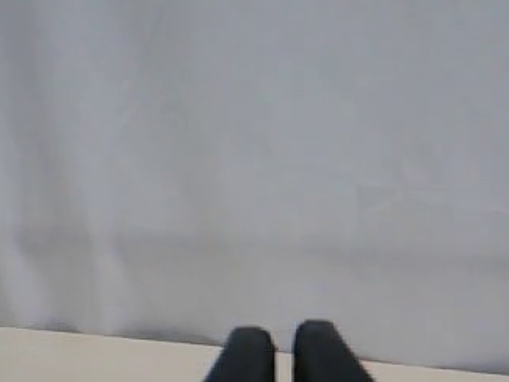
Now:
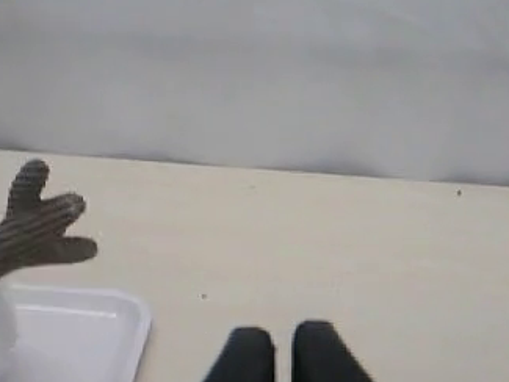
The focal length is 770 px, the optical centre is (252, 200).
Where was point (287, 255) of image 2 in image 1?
out of view
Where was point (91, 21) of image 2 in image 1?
[276, 236]
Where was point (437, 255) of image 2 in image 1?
out of view
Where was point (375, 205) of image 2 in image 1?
out of view
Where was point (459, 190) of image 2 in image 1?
out of view
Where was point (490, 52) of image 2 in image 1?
out of view
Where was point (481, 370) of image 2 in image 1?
out of view
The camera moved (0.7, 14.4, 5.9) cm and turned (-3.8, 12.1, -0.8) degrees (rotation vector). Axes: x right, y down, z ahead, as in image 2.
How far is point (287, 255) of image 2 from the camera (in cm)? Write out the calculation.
In image 1: out of view, so can't triangulate
Depth: about 58.4 cm
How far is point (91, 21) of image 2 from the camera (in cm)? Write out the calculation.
In image 1: (276, 236)
Lens distortion: small
Without the rotation = (276, 236) rotated by (3.8, -12.1, 0.8) degrees = (112, 184)
Parallax in y = 184 - 21 = 163 px
Pixels from centre = 184 - 200 = -16 px
Depth = (focal length * move down - pixels from centre * move ahead) / parallax = (770 * 14.4 - (-16) * 5.9) / 163 = (11088 - (-94.4)) / 163 = 11182.4 / 163 = 68.6 cm
